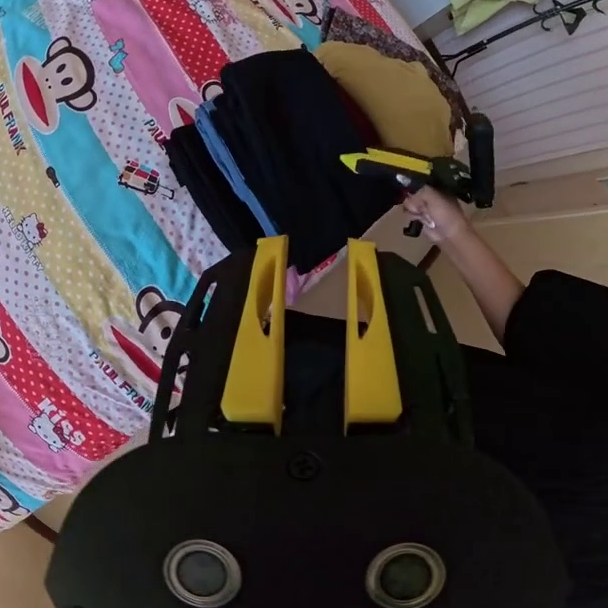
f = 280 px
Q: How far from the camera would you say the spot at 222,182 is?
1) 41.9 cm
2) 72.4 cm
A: 1) 41.9 cm
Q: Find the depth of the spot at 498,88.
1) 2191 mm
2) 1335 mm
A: 2) 1335 mm
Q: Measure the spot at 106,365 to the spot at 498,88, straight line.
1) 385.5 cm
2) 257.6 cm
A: 2) 257.6 cm
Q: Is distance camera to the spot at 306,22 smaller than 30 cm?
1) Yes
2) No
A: 2) No
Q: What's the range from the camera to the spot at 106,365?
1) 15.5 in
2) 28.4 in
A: 1) 15.5 in
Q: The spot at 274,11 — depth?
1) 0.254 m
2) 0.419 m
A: 2) 0.419 m
